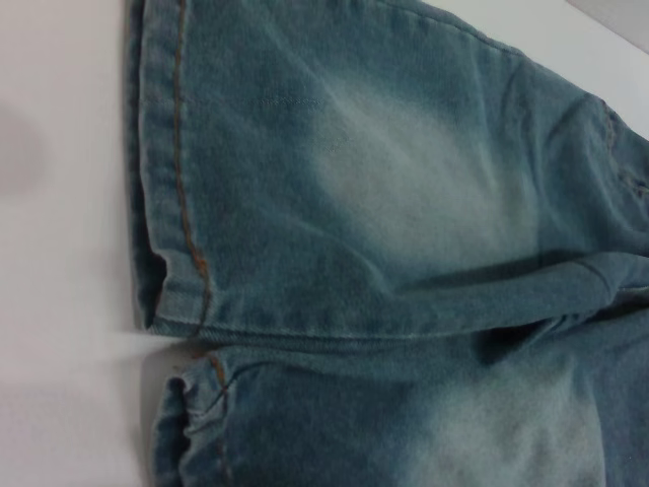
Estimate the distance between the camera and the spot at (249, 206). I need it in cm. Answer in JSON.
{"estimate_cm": 23.5}
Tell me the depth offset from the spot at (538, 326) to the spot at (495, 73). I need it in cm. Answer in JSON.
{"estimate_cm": 9.4}
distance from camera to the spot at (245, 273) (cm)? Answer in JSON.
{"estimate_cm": 22.0}
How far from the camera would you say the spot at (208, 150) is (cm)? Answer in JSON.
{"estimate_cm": 23.4}
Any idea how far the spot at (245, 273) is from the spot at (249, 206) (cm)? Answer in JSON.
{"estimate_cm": 2.9}
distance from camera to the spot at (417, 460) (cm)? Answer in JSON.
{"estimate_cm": 26.0}
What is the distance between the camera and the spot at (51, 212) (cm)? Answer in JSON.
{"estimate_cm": 19.5}
